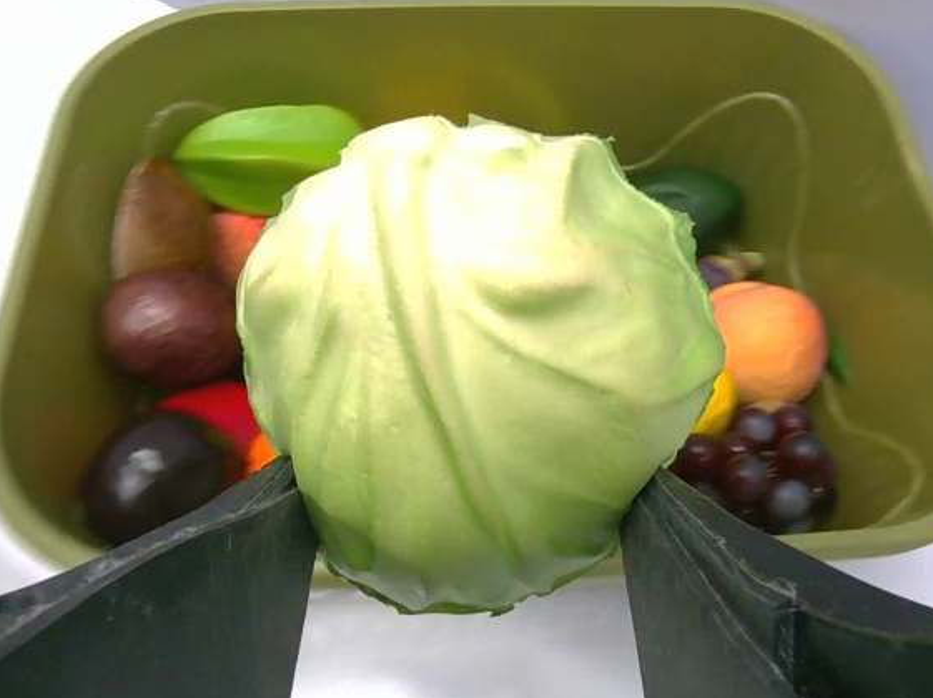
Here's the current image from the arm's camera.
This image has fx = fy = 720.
Prompt: How wide is the round pale-green cabbage where the fingers would close on it? Use centimeters. Just the number.
Response: 8.0

Prompt: Along the viewing direction, how far away is the round pale-green cabbage? Use centimeters. Just the number.
Response: 10.7

